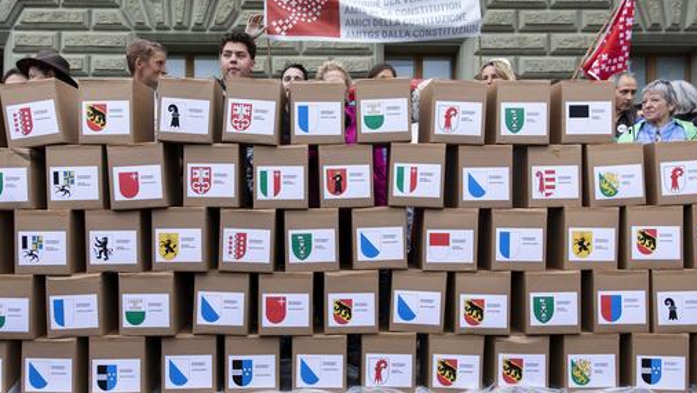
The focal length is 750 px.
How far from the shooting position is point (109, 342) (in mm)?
3638

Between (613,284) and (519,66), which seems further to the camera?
(519,66)

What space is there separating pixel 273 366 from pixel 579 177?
1787mm

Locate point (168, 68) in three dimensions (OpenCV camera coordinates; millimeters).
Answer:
(-2084, -1485, 8541)

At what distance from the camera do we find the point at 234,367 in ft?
12.2

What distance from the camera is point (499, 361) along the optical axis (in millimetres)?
3784

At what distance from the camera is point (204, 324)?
12.0ft

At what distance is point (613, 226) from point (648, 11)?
5382 mm

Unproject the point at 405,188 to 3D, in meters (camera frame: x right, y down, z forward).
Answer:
(0.28, -0.04, 3.67)

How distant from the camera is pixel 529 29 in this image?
325 inches

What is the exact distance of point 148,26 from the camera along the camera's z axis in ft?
26.8

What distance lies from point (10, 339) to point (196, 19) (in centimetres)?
521

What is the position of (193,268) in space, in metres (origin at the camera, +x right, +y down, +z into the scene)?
(-0.76, 0.35, 3.64)

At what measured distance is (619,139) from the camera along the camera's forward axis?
15.5 feet

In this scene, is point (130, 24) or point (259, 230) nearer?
point (259, 230)

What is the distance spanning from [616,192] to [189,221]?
211 cm

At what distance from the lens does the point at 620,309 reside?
3.75 meters

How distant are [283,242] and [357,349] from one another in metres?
0.79

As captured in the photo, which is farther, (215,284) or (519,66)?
(519,66)

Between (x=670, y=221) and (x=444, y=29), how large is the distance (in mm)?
1561

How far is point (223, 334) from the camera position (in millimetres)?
3700
